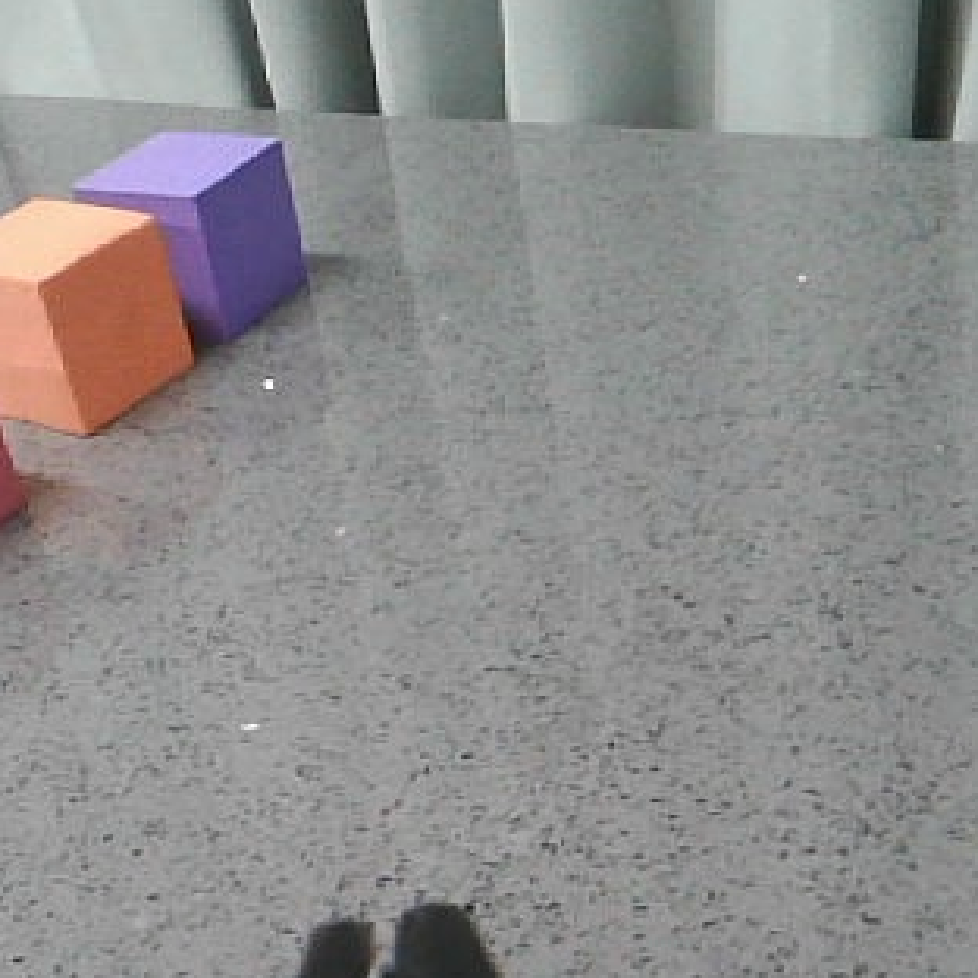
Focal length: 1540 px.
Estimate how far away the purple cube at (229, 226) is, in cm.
60.3
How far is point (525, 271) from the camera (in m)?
0.609
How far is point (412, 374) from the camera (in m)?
0.552
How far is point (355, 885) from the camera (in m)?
0.351
